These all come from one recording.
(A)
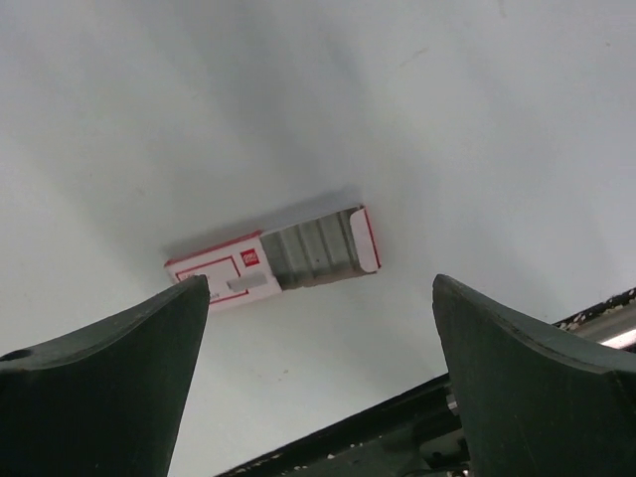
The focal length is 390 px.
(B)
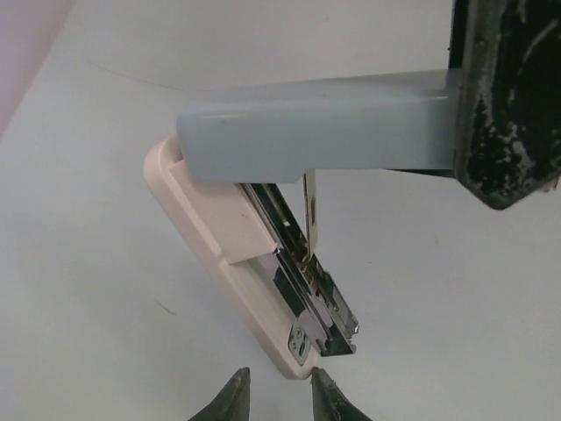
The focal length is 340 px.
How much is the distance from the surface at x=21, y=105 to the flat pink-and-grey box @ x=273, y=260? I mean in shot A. It's about 0.18m.
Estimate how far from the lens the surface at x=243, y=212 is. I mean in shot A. Close to 0.23m.
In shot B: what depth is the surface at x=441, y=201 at Depth: 0.21m.
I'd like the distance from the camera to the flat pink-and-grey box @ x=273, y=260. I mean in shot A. Somewhere near 0.24m.
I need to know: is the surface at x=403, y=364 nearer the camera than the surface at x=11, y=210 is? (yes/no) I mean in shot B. Yes.
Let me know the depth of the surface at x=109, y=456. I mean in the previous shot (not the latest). Its depth is about 0.08m.
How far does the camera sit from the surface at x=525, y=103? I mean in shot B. 0.05m.
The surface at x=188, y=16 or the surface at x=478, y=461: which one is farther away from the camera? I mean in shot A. The surface at x=188, y=16 is further away.
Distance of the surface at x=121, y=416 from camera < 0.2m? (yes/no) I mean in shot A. Yes.
